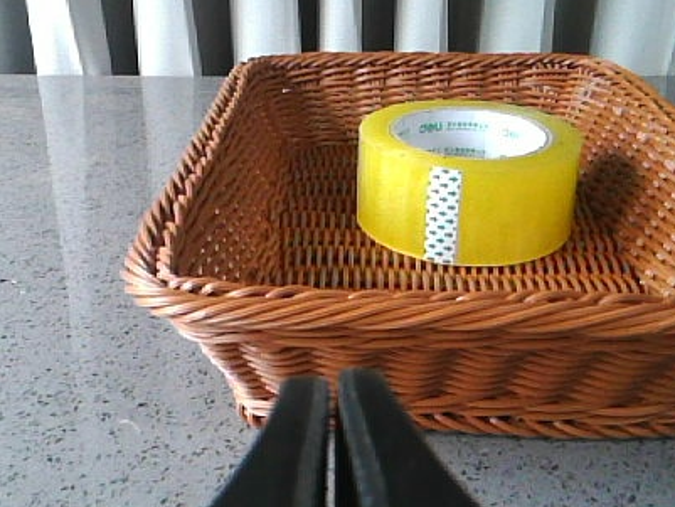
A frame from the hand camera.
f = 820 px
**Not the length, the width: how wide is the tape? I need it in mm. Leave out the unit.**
106

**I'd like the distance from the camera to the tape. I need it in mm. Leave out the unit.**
372

